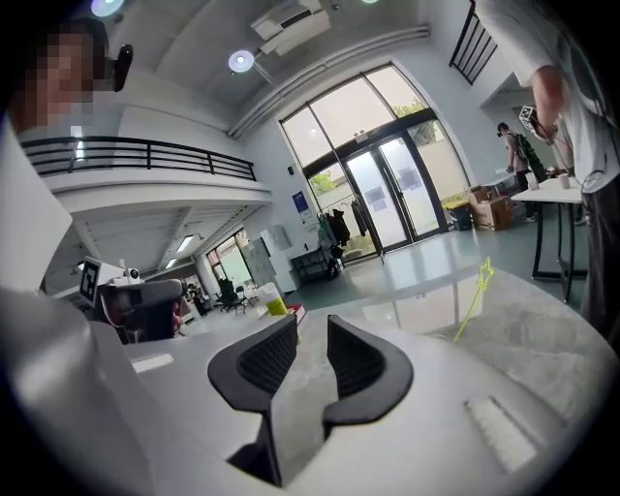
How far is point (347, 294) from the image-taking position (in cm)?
220.4

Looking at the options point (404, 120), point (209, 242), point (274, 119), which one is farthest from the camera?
point (209, 242)

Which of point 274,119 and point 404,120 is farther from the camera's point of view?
point 274,119

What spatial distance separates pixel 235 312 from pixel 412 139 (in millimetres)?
6505

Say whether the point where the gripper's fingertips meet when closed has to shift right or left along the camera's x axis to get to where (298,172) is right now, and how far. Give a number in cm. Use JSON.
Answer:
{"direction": "left", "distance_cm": 30.5}

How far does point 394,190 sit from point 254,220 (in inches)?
146.26

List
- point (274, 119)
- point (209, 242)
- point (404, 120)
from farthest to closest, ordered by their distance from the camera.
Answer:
point (209, 242) > point (274, 119) > point (404, 120)

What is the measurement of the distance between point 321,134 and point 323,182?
4.143 feet

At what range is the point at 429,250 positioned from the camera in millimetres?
2250

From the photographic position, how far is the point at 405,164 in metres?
2.62

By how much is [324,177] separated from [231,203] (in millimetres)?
2221

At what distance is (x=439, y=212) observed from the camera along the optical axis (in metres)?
2.53

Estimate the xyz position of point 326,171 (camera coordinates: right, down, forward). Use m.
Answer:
(0.362, -1.734, 3.306)

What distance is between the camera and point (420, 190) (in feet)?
8.58

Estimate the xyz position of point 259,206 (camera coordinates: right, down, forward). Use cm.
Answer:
(-146.8, -102.7, 386.0)

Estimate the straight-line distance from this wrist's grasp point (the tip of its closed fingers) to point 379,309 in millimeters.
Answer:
493

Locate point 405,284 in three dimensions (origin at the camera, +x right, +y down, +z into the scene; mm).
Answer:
(1251, 545, 1723)

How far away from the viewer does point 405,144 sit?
2.51 metres

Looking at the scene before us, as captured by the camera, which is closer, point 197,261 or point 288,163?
point 288,163

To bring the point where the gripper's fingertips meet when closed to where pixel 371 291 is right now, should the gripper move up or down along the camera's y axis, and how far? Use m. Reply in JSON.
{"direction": "down", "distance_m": 0.642}

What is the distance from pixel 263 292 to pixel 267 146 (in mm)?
4186

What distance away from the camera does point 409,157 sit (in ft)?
8.37

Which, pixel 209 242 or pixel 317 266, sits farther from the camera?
pixel 209 242

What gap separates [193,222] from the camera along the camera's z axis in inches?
119.55

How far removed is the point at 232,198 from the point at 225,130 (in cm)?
250.8

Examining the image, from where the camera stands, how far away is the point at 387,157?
273.6 centimetres

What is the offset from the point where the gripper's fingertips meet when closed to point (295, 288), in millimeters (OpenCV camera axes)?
(-381, 1028, 3332)
